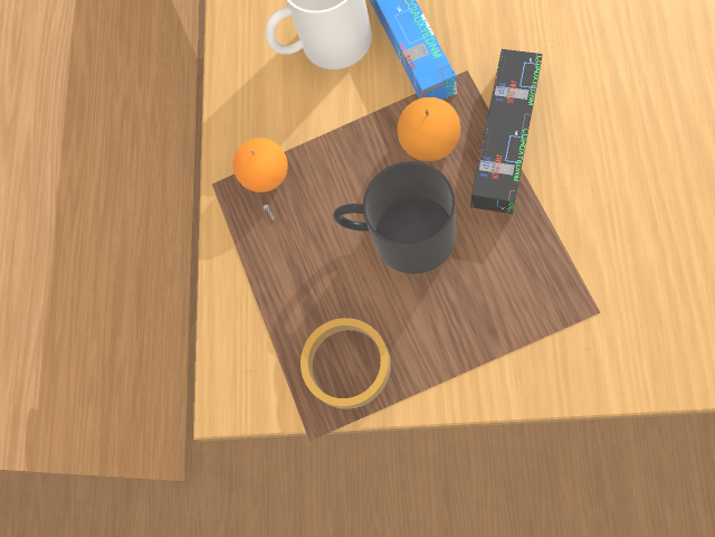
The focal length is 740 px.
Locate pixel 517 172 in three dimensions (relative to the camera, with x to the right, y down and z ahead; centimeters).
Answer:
(17.0, -10.1, 78.0)

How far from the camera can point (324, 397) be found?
0.75 metres

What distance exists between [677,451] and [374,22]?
1075mm

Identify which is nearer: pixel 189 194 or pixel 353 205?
pixel 353 205

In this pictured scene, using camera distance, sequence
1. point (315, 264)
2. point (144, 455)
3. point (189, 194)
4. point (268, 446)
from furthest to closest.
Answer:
point (189, 194) → point (268, 446) → point (144, 455) → point (315, 264)

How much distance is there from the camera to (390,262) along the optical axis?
78.7 centimetres

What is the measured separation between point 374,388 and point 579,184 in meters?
0.32

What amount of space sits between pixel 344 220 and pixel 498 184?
0.17 metres

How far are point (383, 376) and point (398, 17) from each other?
1.360 ft

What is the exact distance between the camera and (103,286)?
1.30m

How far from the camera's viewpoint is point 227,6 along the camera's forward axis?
944mm

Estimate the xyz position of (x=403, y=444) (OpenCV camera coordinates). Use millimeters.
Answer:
(98, 371, 1556)

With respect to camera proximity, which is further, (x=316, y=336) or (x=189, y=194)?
(x=189, y=194)

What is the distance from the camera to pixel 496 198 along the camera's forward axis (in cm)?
77.5

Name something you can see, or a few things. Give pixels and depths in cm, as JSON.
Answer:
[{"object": "box", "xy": [506, 131], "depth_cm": 79.6}, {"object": "mug", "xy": [325, 30], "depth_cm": 82.0}]

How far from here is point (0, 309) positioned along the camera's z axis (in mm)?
1000

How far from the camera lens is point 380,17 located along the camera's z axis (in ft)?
2.91

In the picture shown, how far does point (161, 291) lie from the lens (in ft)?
5.11
